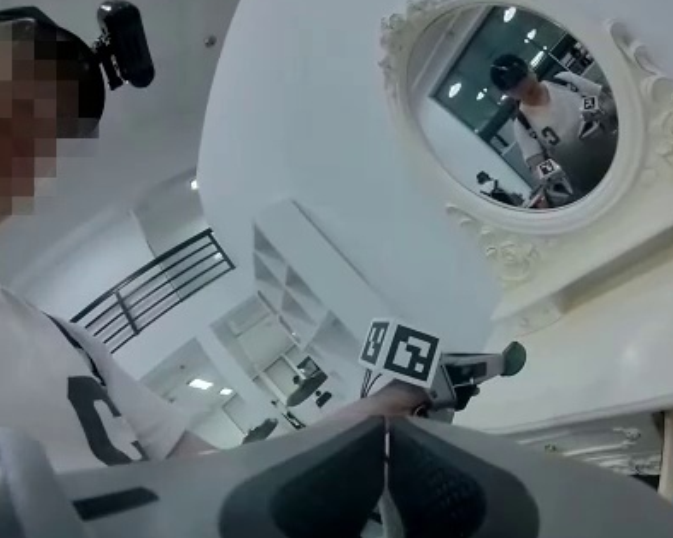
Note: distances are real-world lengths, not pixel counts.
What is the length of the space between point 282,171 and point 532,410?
4.913ft

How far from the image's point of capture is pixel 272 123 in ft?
4.156

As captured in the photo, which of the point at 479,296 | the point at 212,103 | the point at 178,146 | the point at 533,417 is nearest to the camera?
the point at 533,417

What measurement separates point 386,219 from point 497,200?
46.5cm

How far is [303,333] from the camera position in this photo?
1.836 metres

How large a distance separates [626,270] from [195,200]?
493.8 centimetres

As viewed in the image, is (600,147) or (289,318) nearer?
(600,147)

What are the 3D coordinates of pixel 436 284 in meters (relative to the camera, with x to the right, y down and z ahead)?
(0.398, 0.060, 0.977)

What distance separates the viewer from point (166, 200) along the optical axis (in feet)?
13.277

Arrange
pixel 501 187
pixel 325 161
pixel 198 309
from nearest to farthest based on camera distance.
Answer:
pixel 501 187 → pixel 325 161 → pixel 198 309

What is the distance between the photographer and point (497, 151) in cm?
55.4

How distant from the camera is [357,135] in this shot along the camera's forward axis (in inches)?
35.59

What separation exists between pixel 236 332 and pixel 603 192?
4.156 m

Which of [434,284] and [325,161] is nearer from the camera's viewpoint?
[434,284]

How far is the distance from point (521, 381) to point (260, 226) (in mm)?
1316

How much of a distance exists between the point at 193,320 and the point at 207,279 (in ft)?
2.195

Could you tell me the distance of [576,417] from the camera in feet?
0.795

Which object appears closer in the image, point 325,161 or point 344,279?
point 325,161

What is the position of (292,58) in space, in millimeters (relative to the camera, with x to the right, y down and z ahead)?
(-210, -859, 929)

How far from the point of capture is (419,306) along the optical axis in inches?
44.49

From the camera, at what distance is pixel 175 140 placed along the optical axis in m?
3.869

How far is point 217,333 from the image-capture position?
3.219 metres

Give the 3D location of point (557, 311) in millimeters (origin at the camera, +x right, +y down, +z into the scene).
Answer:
(528, 97, 474)
